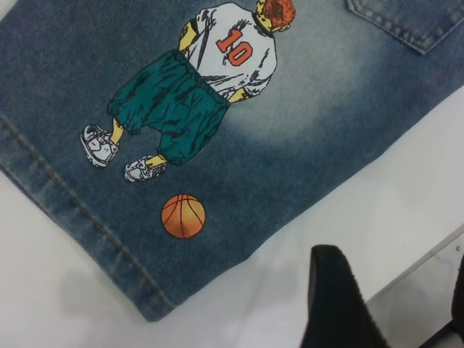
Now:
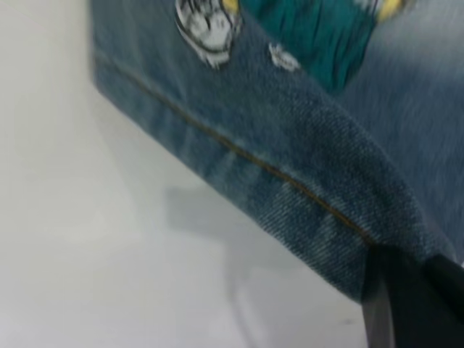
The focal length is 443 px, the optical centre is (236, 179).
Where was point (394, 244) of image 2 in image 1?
moved
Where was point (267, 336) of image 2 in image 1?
out of view
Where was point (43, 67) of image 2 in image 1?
out of view
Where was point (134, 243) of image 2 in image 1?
out of view
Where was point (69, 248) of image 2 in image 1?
out of view
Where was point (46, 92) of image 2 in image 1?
out of view
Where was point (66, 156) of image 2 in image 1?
out of view
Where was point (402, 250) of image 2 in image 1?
on the gripper
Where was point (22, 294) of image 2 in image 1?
out of view
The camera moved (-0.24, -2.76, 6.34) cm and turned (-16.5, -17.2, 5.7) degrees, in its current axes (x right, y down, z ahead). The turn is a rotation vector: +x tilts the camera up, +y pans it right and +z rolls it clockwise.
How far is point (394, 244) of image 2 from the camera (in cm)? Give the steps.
Same point in image 1: it moved, so can't triangulate
Estimated depth ~ 12.1 cm
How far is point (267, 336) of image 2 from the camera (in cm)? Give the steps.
Same point in image 1: out of view, so can't triangulate
Estimated depth ~ 26.2 cm
